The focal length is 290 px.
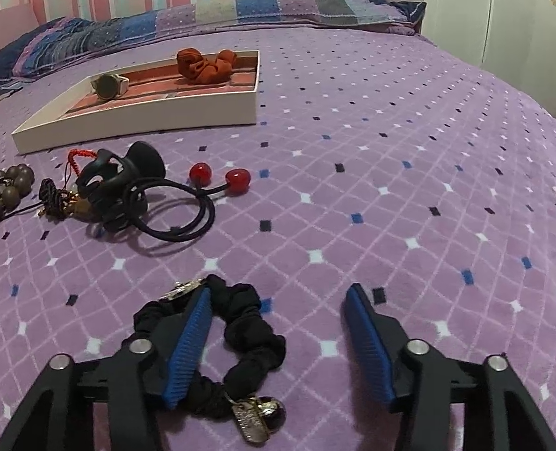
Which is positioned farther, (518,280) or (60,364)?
(518,280)

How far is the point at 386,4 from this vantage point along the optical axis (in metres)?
1.057

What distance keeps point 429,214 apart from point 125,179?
0.590 ft

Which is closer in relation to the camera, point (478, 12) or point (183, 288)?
point (183, 288)

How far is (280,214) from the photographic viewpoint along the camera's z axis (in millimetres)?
168

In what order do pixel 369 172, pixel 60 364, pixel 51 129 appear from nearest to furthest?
pixel 60 364 < pixel 369 172 < pixel 51 129

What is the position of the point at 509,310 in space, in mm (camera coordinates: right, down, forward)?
(119, 44, 108)

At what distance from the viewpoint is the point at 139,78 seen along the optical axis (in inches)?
16.91

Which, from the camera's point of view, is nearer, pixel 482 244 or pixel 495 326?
pixel 495 326

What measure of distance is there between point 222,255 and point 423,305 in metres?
0.102

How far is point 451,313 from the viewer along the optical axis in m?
0.112

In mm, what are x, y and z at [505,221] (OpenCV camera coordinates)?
(159, -2, 155)

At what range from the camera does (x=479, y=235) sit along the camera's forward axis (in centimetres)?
14.7

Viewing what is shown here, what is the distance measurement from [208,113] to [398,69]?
401 mm

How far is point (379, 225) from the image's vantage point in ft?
0.516

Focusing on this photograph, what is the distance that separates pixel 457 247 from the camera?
14.1 cm

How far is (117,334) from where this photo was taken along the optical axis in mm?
112

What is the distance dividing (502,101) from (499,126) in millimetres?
194

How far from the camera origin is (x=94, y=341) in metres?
0.108

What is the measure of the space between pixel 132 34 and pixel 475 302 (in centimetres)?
129.5

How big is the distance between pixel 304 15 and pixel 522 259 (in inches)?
45.62

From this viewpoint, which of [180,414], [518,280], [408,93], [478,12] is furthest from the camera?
[478,12]

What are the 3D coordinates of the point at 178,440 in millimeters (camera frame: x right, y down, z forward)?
(-37, 80, 80)
